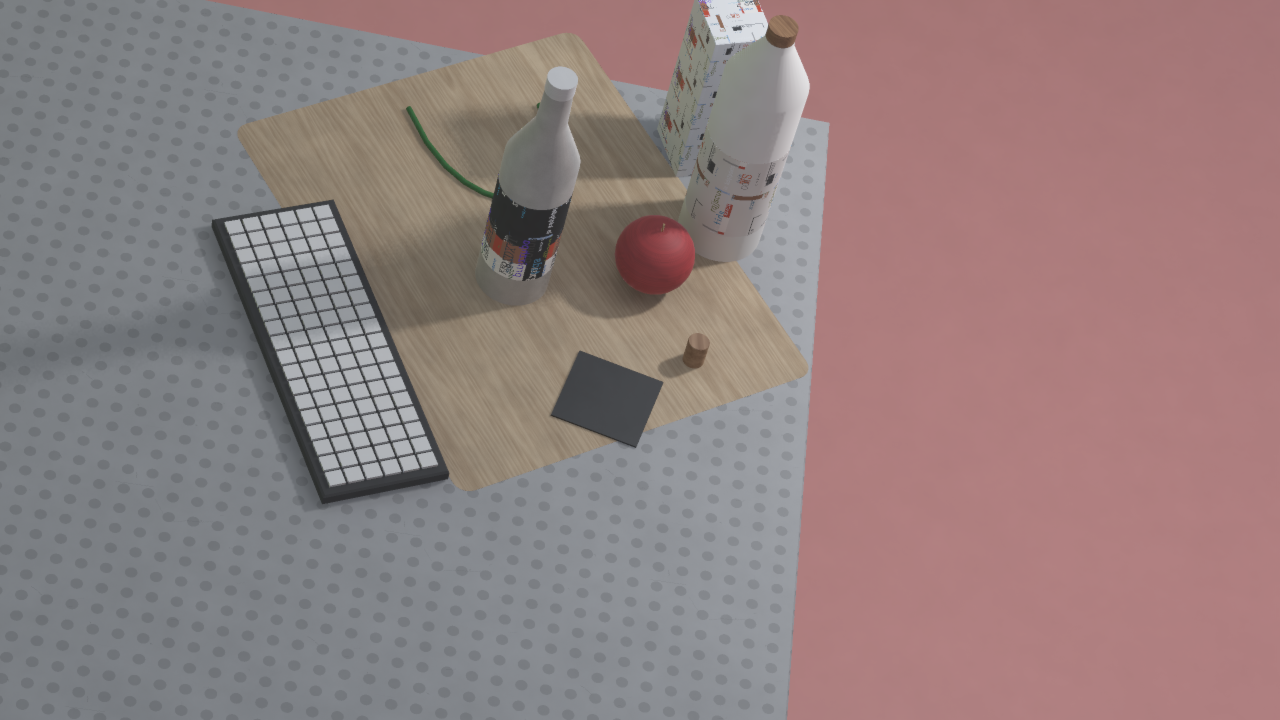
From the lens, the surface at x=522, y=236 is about 3.66 metres away.
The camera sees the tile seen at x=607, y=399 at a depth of 3.69 metres.
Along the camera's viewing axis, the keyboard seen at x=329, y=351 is 3.64 metres out.
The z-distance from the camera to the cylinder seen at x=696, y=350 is 3.72 metres.
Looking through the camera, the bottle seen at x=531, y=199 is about 3.62 metres away.
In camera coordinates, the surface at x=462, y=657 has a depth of 3.47 metres.
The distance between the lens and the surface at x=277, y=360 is 3.63 metres.
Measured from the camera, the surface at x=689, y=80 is 3.83 metres away.
